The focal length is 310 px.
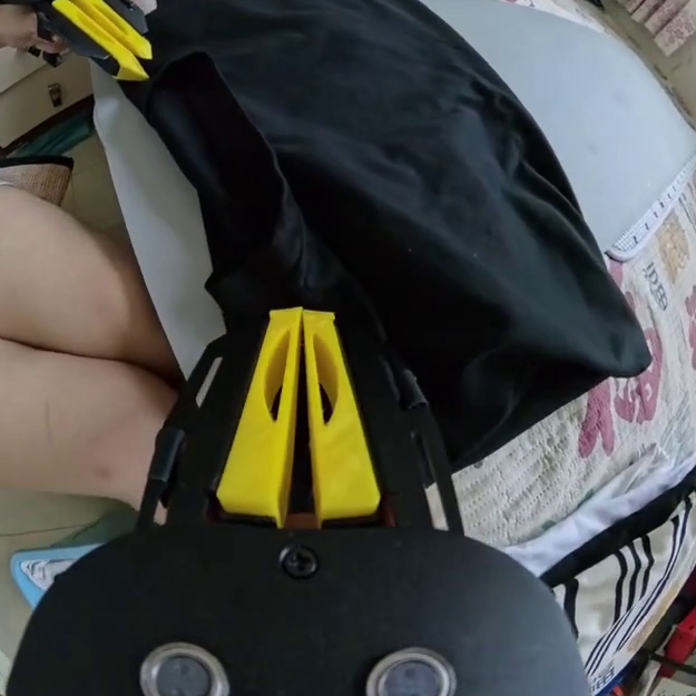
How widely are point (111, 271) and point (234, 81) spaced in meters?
0.21

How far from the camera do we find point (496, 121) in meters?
0.27

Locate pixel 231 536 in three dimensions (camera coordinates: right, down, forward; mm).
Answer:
(-20, 35, 49)

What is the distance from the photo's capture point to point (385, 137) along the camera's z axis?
237 mm

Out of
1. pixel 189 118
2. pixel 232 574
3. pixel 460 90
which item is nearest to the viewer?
pixel 232 574

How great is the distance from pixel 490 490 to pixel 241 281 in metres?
0.28

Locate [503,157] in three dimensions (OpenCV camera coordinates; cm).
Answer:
(16.8, -19.0, 26.8)

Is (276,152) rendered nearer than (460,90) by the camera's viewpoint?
Yes

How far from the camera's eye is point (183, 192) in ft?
0.67

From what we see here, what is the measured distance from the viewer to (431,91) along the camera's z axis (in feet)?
0.83

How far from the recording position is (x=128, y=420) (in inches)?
9.19

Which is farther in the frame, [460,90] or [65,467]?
[460,90]

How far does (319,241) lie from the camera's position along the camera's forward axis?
0.20 metres

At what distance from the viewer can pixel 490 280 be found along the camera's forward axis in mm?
183

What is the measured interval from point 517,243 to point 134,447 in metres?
0.39

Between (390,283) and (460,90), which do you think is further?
(460,90)

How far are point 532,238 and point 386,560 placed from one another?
295mm

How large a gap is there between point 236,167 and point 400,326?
0.16m

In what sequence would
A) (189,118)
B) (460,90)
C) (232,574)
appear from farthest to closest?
(460,90)
(189,118)
(232,574)

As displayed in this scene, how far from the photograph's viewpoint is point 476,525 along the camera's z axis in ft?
0.84

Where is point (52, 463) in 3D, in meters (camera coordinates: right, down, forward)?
(-0.257, 0.112, 0.190)

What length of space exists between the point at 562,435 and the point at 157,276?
1.345ft

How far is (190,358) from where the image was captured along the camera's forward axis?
0.20 metres
